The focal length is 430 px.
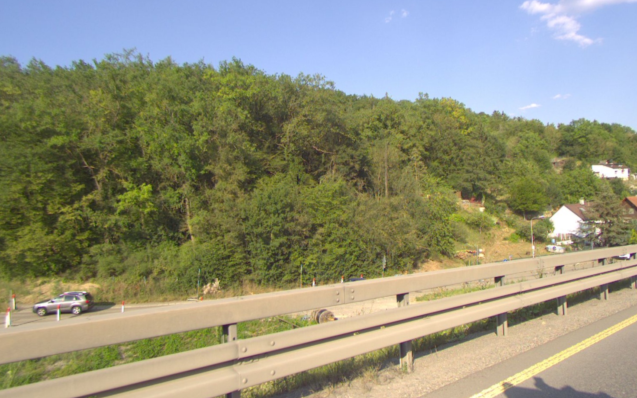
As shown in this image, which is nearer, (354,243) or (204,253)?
(204,253)

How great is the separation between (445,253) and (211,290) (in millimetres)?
36058

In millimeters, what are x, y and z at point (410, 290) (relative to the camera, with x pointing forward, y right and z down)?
(46356, 9955, 9538)

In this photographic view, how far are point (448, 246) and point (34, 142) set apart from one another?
52.4 meters

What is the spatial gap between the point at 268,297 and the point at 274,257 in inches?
165

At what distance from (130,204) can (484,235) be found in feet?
190

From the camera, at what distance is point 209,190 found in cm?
4588

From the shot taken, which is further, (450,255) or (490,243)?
(490,243)

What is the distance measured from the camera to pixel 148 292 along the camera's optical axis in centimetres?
4249

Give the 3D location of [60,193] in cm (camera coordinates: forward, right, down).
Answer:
(4331, -2606, -51)

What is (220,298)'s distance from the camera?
42884 millimetres

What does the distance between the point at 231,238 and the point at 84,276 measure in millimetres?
16069

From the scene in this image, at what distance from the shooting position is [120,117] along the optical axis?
5324cm

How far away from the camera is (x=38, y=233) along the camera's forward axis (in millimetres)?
41042

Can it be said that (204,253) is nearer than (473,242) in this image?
Yes

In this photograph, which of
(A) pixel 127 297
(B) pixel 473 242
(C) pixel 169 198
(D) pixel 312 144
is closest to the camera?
(A) pixel 127 297

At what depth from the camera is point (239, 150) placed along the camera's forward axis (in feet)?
176

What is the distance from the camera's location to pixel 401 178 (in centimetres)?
6411

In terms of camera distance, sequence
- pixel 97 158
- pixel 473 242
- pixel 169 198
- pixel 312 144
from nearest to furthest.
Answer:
pixel 169 198 → pixel 97 158 → pixel 312 144 → pixel 473 242

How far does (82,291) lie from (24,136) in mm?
18515

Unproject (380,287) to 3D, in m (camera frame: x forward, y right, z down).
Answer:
(48.58, 7.06, 9.71)

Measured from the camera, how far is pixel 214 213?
160 ft

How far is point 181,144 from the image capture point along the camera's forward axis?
44815mm
